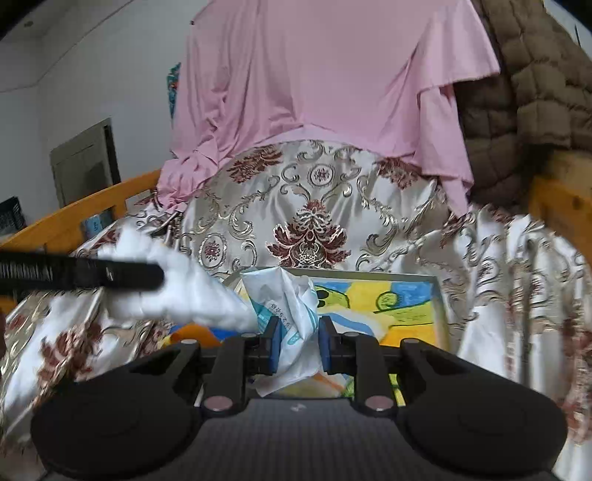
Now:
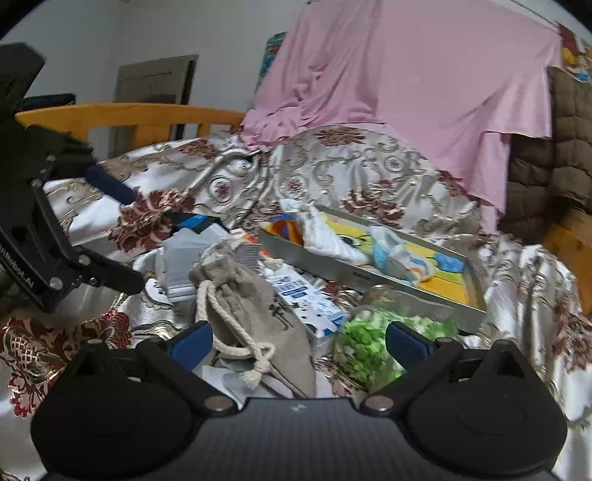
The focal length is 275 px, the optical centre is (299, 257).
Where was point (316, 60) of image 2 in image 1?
[218, 80]
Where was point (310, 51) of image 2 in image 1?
[209, 74]
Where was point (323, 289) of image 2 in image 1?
hidden
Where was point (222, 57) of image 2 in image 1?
[131, 112]
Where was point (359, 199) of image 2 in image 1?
[290, 236]
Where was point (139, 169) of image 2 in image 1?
[43, 314]
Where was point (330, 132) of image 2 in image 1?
[244, 161]
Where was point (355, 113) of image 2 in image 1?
[274, 122]
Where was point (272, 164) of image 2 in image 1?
[184, 232]
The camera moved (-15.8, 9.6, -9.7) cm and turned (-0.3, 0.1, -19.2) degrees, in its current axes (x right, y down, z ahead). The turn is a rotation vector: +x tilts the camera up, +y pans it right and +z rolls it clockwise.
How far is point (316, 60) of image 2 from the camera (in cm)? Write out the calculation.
Same point in image 1: (218, 80)
Lens distortion: too large to triangulate
Depth by eye ≈ 103.5 cm
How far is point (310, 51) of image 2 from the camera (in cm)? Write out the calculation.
Same point in image 1: (209, 74)
Lens distortion: too large to triangulate
Depth by eye ≈ 101.9 cm
